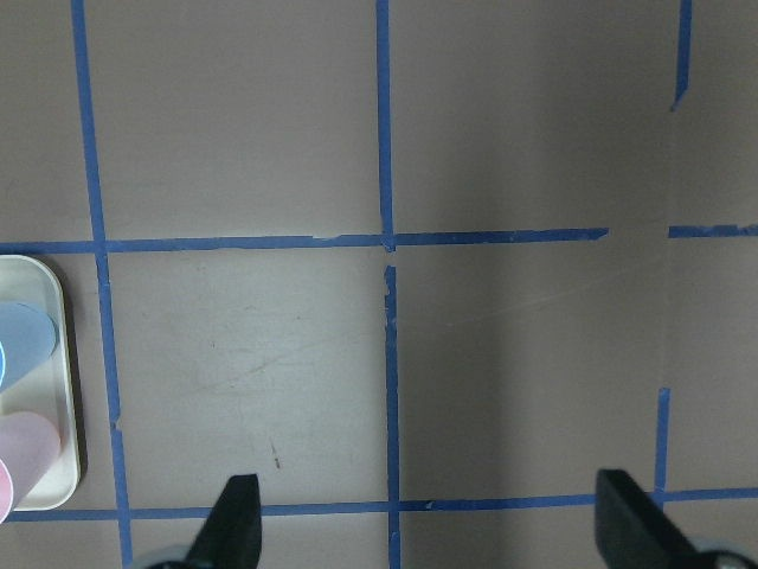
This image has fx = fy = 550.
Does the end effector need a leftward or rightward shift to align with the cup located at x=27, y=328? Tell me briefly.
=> It's left for the cup located at x=27, y=328.
